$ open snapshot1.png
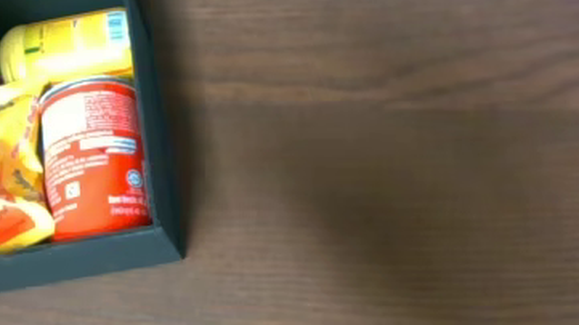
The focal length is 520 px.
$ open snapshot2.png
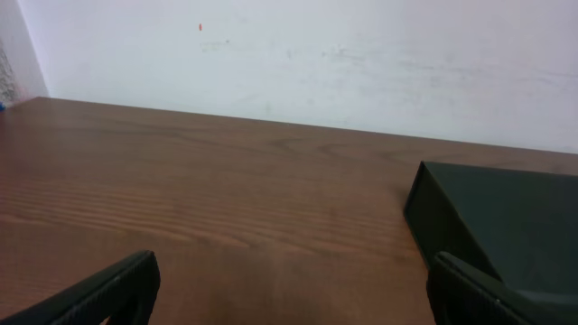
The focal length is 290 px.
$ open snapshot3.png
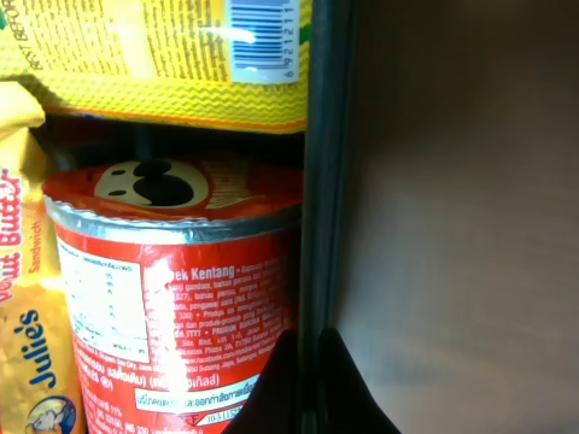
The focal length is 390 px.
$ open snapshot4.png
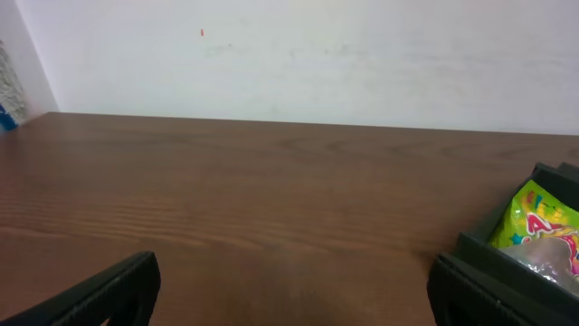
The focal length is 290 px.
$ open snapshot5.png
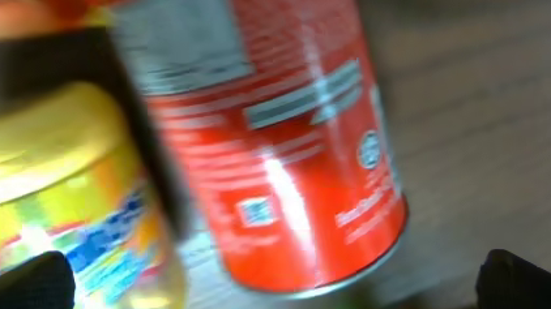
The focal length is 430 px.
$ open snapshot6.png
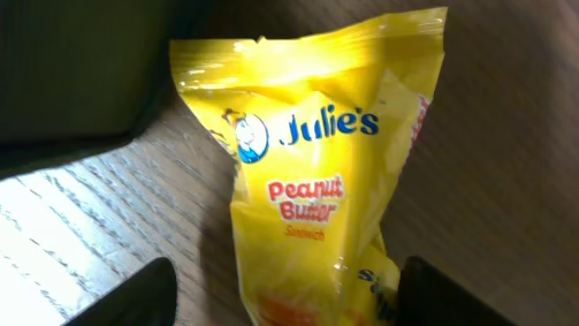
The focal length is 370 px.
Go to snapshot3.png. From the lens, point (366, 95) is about 129 mm away.
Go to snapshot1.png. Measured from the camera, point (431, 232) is 344 mm away.
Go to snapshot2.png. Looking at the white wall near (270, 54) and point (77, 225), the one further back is the white wall near (270, 54).
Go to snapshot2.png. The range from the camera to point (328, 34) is 529 mm.
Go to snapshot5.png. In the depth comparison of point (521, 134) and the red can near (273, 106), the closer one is the red can near (273, 106).
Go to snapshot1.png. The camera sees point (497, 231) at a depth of 346 mm.
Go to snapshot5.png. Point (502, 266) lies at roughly 89 mm from the camera.
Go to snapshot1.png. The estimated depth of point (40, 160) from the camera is 295 mm.
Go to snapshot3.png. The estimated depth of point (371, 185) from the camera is 138 mm.
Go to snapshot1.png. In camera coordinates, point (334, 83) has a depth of 382 mm.
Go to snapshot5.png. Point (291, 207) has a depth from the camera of 113 mm.
